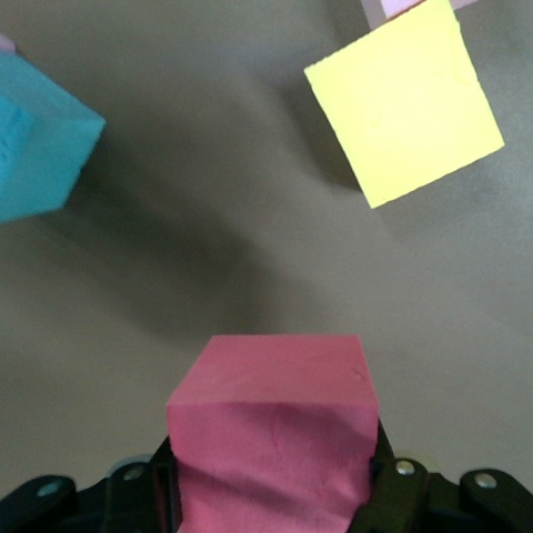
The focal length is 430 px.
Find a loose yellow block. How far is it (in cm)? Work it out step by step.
Position in the image: (404, 117)
Opposite edges: (373, 30), (445, 176)
Apparent size = sqrt((445 - 373)**2 + (176 - 30)**2) = 163 px
Real size ~ 6.3 cm
Depth = focal length * real size / apparent size = 430 * 6.3 / 163 = 16.6 cm
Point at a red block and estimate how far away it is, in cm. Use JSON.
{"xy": [273, 434], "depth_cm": 11.1}
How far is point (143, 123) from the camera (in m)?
0.236
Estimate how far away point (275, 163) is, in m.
0.236
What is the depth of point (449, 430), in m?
0.277
